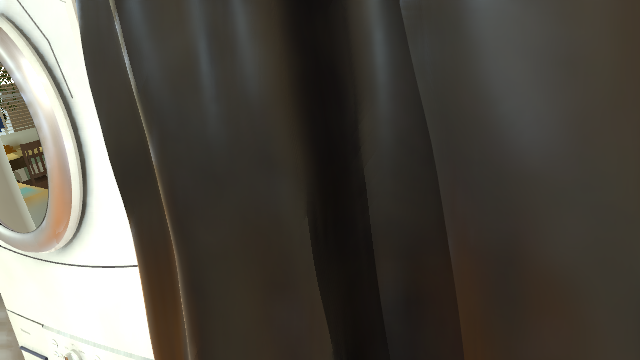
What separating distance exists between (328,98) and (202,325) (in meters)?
0.177

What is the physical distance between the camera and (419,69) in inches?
8.01

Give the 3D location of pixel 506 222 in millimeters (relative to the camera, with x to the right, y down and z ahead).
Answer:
(71, 16, 196)

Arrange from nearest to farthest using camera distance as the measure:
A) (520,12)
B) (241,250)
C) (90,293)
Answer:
(520,12)
(241,250)
(90,293)

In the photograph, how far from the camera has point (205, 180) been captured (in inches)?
12.49

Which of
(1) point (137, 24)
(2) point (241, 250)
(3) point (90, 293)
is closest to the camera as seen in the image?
(1) point (137, 24)

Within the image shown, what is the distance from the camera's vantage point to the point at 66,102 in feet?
3.145

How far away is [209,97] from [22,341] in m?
1.482

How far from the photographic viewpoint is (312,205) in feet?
1.022

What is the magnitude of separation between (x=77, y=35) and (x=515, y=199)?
2.931ft

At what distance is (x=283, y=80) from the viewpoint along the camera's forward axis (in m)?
0.284

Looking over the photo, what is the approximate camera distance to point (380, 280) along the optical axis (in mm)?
356

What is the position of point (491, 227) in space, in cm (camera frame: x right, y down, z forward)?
(6.6, 1.8, 20.0)

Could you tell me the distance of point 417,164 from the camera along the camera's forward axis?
314 millimetres

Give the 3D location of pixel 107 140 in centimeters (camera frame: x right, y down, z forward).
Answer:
(-15.8, -2.9, 38.4)

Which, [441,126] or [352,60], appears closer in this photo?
[441,126]

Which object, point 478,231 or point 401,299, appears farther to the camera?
point 401,299

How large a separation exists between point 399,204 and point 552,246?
0.478ft

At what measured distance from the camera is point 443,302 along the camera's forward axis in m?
0.322

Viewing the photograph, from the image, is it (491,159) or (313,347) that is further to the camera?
(313,347)

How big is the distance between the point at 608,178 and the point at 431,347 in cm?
20.2

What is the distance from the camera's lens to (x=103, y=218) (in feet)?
3.344

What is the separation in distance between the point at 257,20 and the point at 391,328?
229mm
